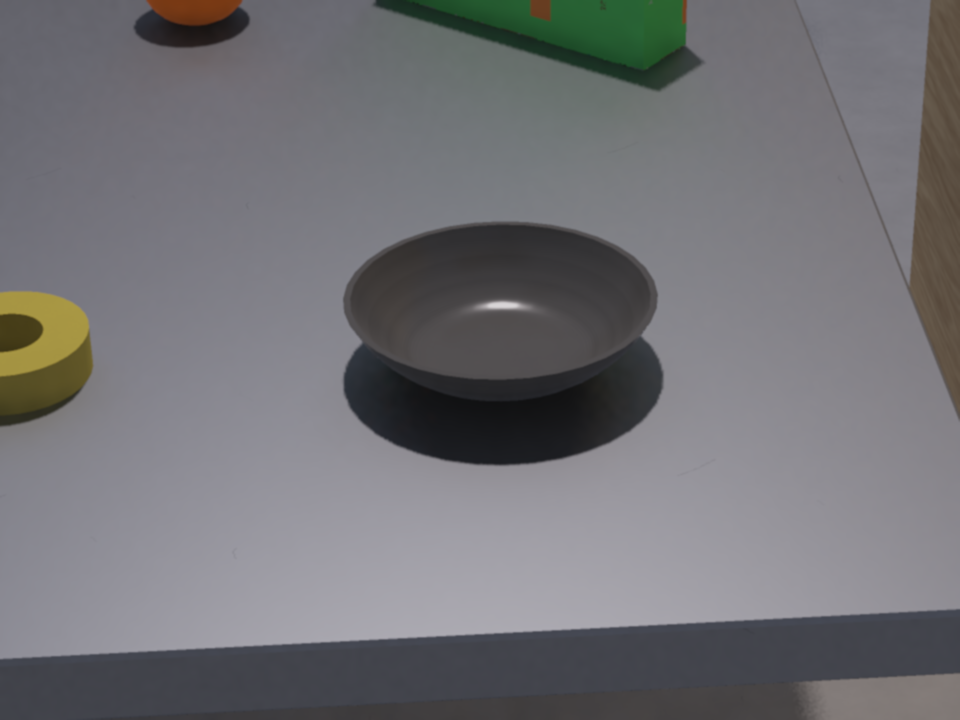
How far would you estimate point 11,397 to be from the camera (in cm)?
109.1

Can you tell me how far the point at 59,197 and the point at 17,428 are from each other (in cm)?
20.3

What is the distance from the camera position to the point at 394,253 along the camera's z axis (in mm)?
1145

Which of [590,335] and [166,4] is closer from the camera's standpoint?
[590,335]

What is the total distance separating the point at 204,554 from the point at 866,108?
2.04 meters

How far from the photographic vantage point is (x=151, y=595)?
985mm

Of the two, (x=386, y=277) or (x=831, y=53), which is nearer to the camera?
(x=386, y=277)

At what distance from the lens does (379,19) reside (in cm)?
142.7

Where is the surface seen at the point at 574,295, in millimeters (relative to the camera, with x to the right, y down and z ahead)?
(41, -28, 1147)

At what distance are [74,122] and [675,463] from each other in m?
0.42

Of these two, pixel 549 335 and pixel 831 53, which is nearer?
pixel 549 335

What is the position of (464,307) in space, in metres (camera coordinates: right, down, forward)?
(-0.007, -0.023, 1.151)

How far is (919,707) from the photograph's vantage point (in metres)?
2.05

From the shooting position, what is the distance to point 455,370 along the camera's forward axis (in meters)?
1.11

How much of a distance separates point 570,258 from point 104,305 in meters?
0.21

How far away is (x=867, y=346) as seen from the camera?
3.697ft

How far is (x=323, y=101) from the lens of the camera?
134.2 cm
